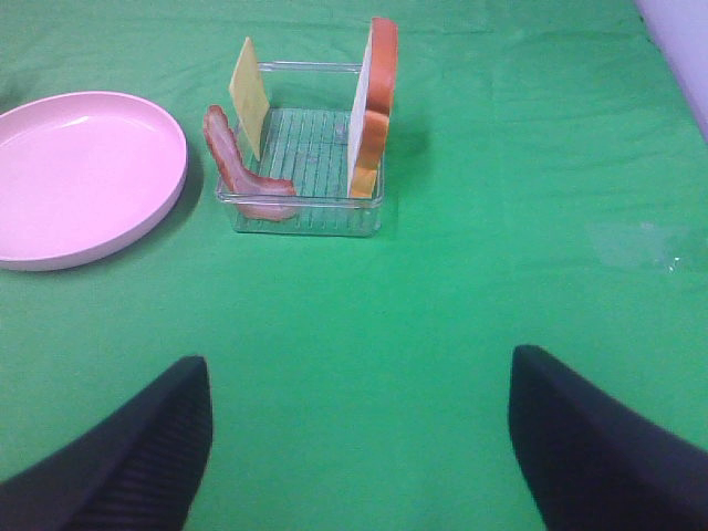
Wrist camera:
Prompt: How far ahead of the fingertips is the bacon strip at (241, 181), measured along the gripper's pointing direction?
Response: about 34.2 cm

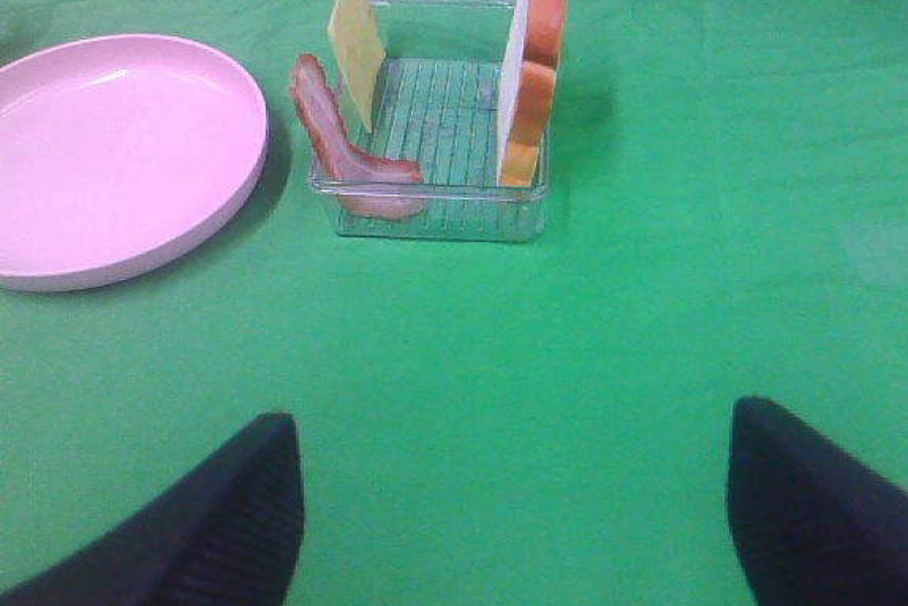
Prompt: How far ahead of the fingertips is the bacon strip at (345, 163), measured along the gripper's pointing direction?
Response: about 34.2 cm

